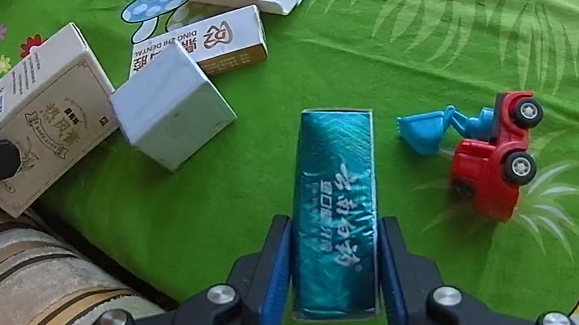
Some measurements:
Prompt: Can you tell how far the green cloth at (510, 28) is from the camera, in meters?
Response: Maybe 0.201 m.

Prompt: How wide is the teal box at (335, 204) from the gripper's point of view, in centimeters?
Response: Probably around 2.6 cm.

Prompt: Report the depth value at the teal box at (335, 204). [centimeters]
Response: Estimated at 10.8 cm.

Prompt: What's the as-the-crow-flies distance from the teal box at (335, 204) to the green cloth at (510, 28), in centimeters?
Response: Straight line: 16.4 cm.

